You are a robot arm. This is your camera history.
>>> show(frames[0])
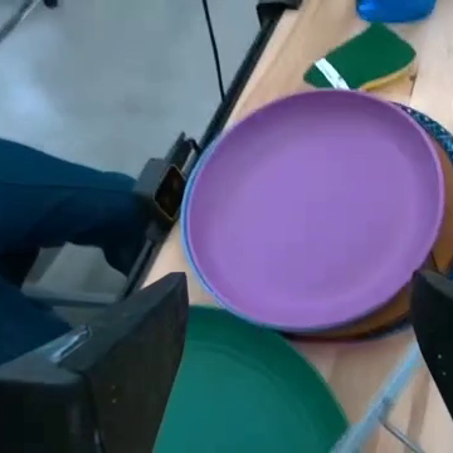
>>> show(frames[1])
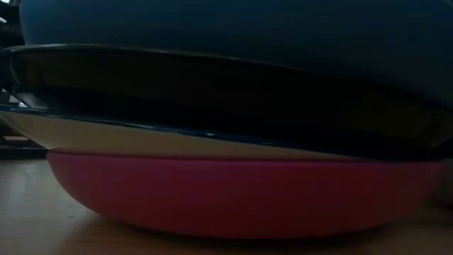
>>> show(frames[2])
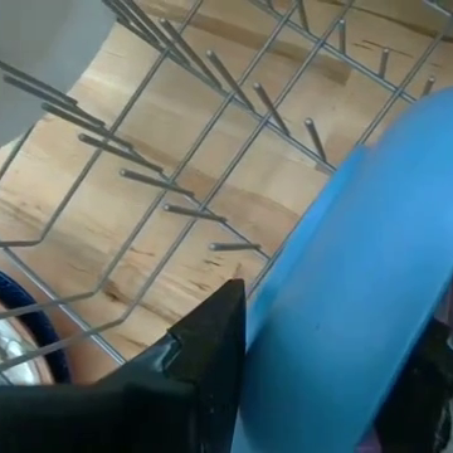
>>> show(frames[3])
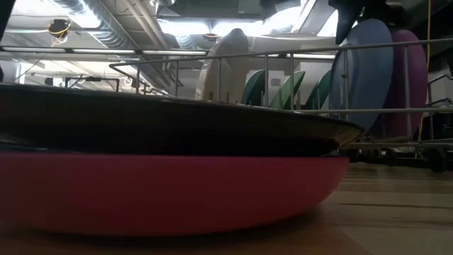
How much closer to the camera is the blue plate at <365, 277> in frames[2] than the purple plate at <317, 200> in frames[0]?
9.7 inches

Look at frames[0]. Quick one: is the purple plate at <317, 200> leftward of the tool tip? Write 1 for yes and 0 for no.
0

